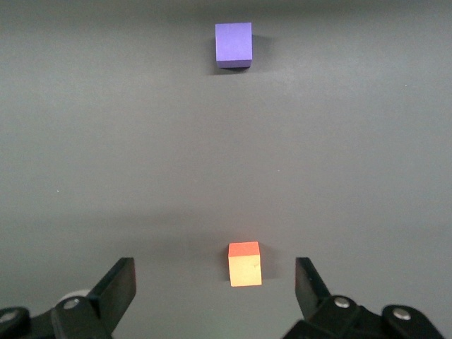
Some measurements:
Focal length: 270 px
1. From the orange block at pixel [244, 264] to the purple block at pixel [234, 44]: what is the 3D move in camera-relative left/right, up/down and forward/back? I need it in millimeters. Positive means left and down and forward.
(+22, -394, -68)
2. The gripper's maximum opening is 140mm. Is the orange block at pixel [244, 264] narrow enough to go between the fingers?
yes
